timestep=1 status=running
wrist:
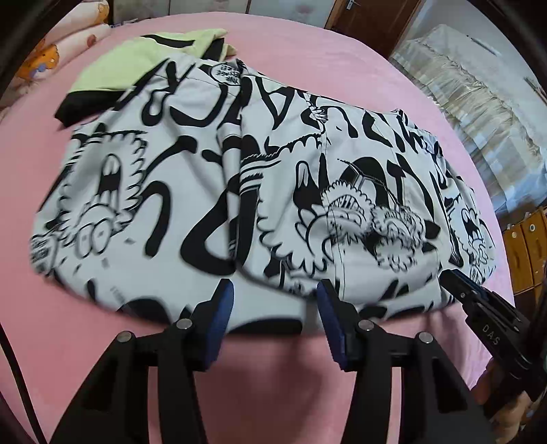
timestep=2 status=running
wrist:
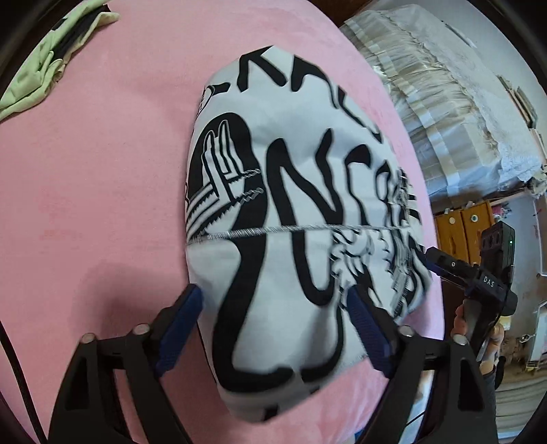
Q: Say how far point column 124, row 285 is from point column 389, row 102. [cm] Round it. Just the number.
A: 73
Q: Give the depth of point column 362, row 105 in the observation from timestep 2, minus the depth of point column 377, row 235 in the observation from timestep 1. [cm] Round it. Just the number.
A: 24
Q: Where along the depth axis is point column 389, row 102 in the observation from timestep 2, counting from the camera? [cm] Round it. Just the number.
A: 48
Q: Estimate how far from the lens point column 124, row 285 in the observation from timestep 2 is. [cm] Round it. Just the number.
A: 11
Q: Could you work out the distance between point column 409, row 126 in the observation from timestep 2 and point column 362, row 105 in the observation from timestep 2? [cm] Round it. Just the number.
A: 68
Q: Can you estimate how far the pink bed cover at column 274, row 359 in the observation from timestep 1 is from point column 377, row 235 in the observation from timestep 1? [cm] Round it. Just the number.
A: 12
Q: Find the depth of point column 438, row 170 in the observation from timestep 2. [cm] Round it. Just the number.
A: 72
